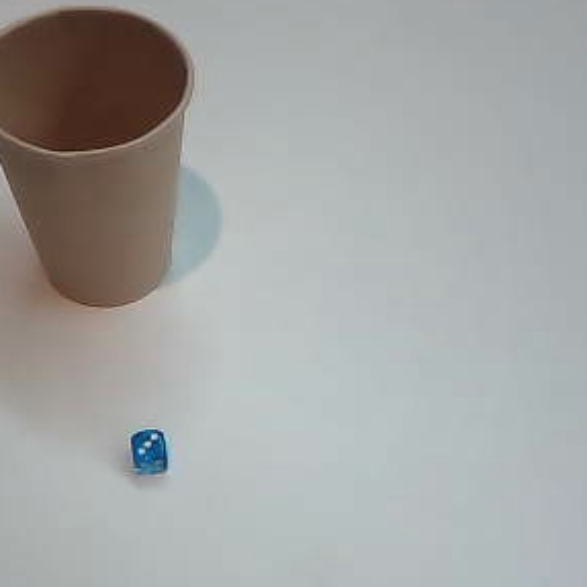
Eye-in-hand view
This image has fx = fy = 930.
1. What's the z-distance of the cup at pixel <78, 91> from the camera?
The camera is 351 mm from the cup at pixel <78, 91>.
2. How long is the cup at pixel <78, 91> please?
Looks like 105 mm.
